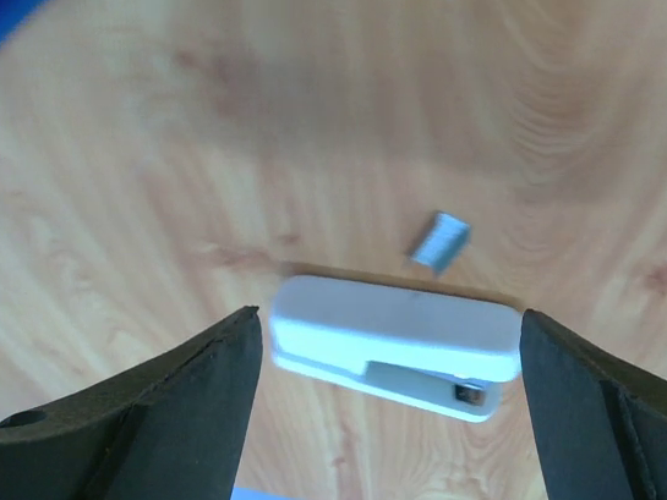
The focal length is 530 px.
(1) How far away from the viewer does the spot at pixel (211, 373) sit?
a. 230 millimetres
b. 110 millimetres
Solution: b
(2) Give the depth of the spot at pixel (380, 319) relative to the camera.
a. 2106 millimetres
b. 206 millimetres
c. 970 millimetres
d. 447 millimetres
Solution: b
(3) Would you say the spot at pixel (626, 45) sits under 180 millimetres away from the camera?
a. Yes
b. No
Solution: a
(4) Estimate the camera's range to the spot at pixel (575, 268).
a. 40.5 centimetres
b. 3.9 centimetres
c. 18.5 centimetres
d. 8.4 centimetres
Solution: c
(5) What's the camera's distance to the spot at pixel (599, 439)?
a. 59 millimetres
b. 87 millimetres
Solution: b
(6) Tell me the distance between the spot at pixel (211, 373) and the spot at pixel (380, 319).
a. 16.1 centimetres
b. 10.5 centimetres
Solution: b
